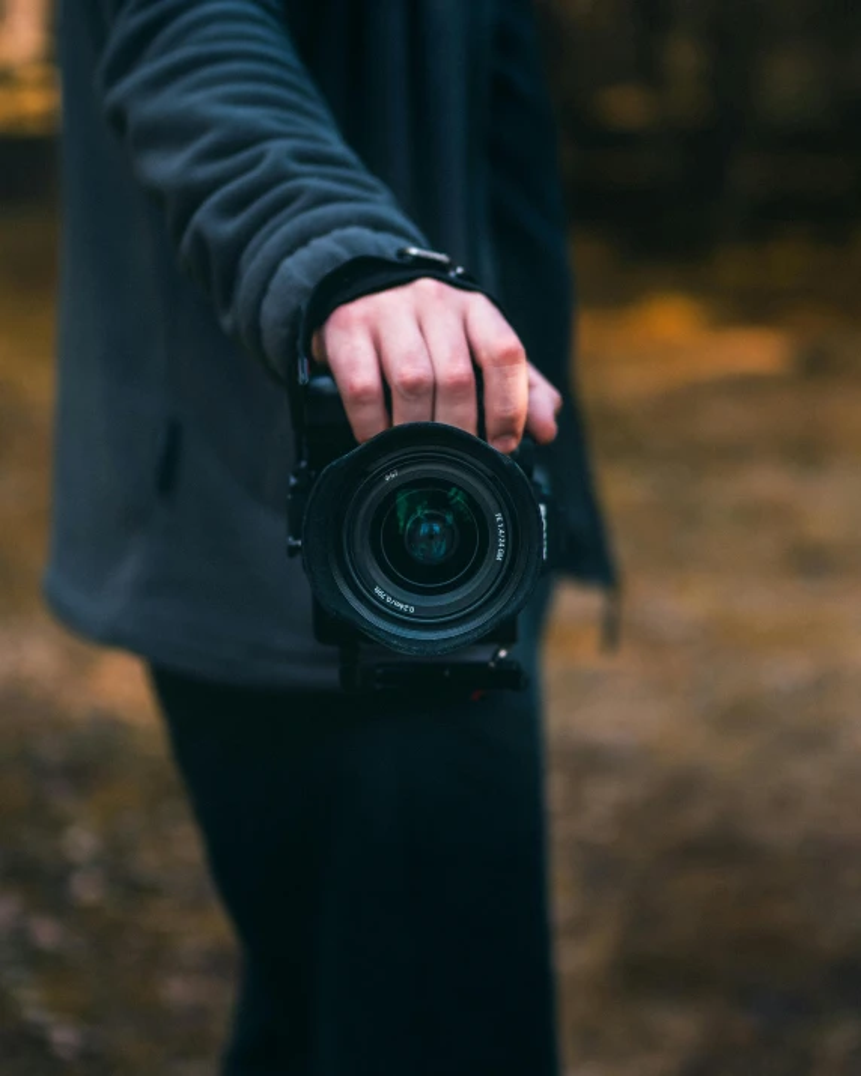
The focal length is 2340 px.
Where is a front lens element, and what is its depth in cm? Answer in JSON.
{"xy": [428, 533], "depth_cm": 89.7}
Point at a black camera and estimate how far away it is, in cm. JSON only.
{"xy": [414, 548], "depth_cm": 89.7}
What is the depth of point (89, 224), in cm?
111.0
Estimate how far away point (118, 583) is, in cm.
107.8
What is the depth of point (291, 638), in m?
1.01
